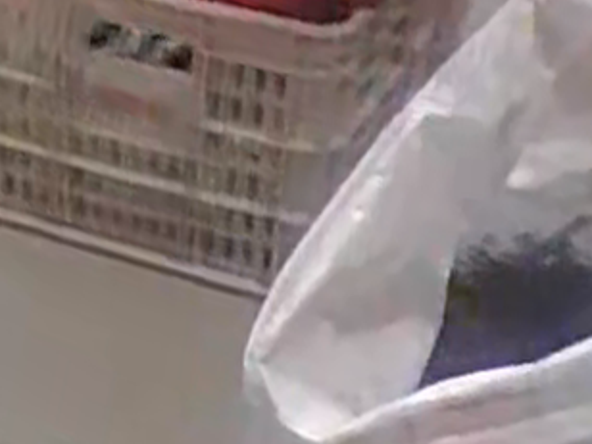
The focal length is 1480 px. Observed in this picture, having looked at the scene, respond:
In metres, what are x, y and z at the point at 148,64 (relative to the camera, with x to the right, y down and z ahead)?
(-0.138, -0.148, 1.379)

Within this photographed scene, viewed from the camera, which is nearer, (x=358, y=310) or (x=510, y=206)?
(x=358, y=310)

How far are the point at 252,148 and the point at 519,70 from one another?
0.47 metres

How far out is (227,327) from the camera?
150.5 cm

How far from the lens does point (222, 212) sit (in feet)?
4.73

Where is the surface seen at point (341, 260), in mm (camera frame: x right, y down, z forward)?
(27, 23, 893)

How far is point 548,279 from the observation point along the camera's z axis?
3.761 feet

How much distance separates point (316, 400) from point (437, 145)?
0.31 metres

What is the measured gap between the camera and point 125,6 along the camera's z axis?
1.34 m

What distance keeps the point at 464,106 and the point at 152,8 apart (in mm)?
411

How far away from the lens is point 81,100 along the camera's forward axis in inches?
56.21

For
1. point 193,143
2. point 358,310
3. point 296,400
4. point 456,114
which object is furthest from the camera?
point 193,143

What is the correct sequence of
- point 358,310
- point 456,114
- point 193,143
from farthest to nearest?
point 193,143, point 456,114, point 358,310

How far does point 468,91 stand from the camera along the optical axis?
1.00 metres

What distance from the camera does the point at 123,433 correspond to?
159.4 cm

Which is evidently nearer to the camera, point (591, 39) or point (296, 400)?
point (296, 400)

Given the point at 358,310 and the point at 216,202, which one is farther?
the point at 216,202

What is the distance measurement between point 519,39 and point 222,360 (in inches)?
25.45

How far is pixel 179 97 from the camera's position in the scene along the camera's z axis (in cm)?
140.5

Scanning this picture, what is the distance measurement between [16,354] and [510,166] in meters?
0.74

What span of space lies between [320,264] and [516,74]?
0.24 m

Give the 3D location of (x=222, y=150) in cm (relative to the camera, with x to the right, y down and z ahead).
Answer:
(-7.2, -6.9, 143.7)

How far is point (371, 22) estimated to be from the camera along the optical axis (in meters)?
1.38
